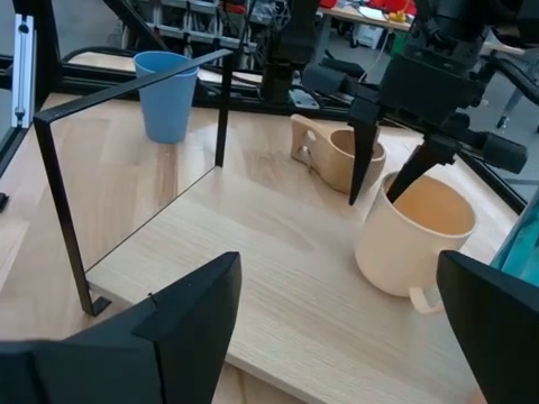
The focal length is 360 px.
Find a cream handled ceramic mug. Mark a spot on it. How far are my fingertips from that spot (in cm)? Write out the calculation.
Where the fingertips would meet: at (338, 265), depth ≈ 10.9 cm
Cream handled ceramic mug: at (414, 232), depth ≈ 27.8 cm
Ahead = object depth - fingertip depth = 27.8 - 10.9 = 16.9 cm
Right of the fingertips ≈ 7.5 cm
Down from the fingertips ≈ 0.4 cm
Distance = √(ahead² + right² + down²) = √(16.9² + 7.5² + 0.4²) = 18.5 cm
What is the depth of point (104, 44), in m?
2.58
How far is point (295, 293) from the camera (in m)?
0.32
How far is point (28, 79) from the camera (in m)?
0.48
